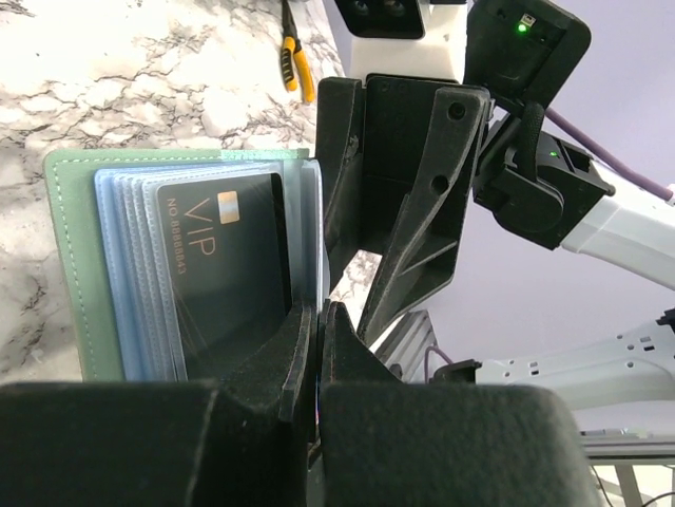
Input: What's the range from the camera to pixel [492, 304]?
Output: 76.4 centimetres
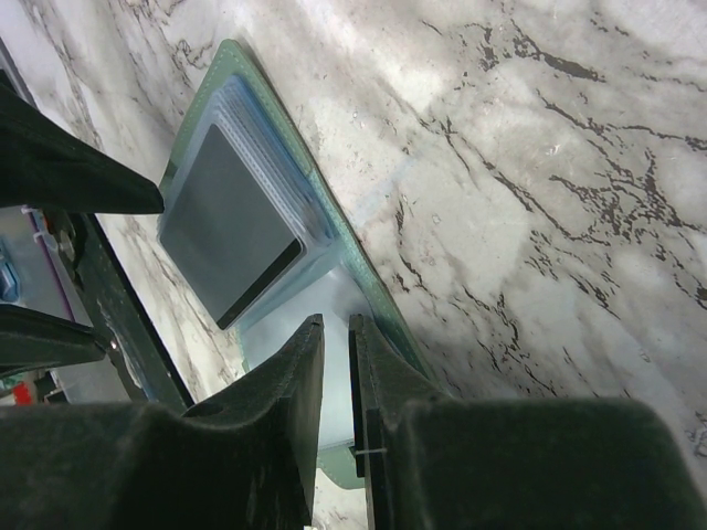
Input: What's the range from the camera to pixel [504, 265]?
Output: 11.3 centimetres
